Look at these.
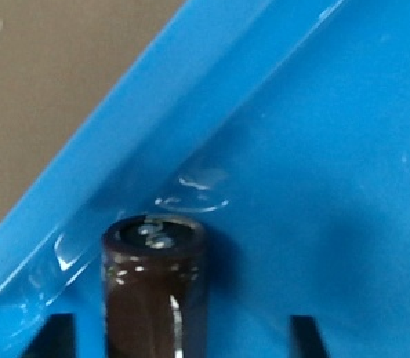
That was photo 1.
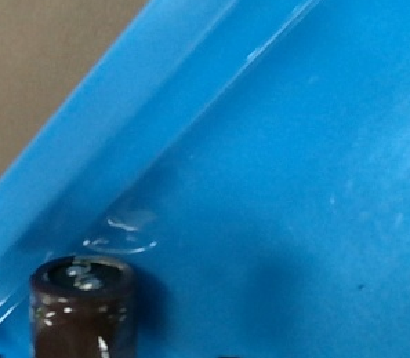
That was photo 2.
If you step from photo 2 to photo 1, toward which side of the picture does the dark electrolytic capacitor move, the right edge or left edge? Right edge.
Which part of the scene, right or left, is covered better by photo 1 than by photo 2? Left.
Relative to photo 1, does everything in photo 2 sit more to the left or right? Left.
